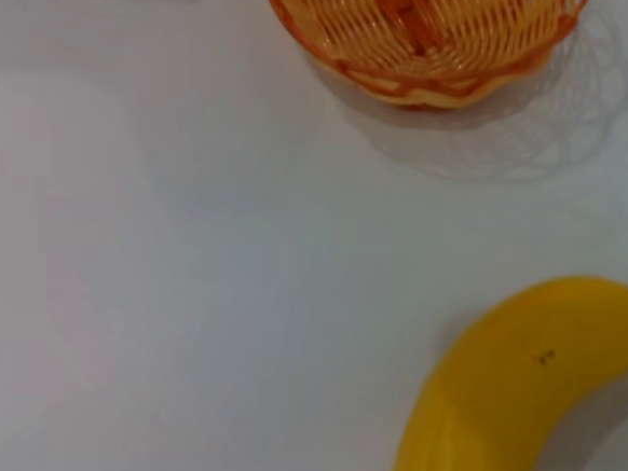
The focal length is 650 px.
Prompt: How far away does the surface at (570, 111) sit from the point where this was shot?
Response: ~10.1 inches

Prompt: Can you tell how far the surface at (287, 202) is from the camera?
Response: ~9.9 inches

Prompt: Compared with the surface at (244, 257), is the surface at (343, 466) farther from the camera? Yes or no?
Response: No

Prompt: does the surface at (562, 361) sit closer to the lens than the surface at (276, 36) does
Yes or no?
Response: Yes

